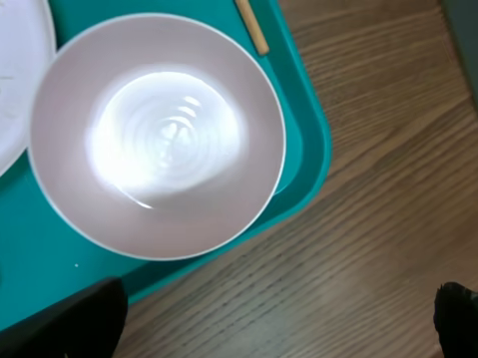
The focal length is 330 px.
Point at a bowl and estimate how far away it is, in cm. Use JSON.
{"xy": [158, 134], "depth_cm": 19.5}
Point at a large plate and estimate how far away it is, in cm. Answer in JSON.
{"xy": [18, 26], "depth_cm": 17.0}
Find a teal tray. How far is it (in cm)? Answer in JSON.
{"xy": [47, 263], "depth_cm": 19.0}
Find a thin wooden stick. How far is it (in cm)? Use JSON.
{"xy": [262, 50], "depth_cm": 20.7}
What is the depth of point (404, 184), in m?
0.25
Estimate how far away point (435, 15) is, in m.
0.25
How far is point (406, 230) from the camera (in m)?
0.26
